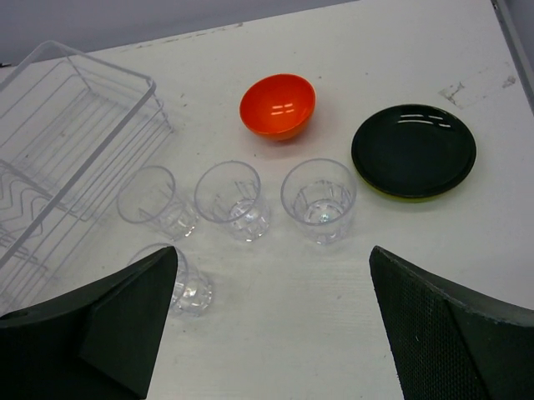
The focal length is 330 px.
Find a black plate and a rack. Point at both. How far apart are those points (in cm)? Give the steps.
Black plate: pixel (414, 150), depth ≈ 42.8 cm
Rack: pixel (84, 121), depth ≈ 64.1 cm
Gap across the image ≈ 56.5 cm
Depth gap = 64.1 − 42.8 = 21.3 cm
Distance = √(gap across the image² + depth gap²) = √(56.5² + 21.3²) = 60.4 cm
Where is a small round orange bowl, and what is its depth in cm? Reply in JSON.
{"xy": [277, 107], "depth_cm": 50.3}
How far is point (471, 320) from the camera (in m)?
0.072
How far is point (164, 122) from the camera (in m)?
0.588
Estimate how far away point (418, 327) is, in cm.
9.9
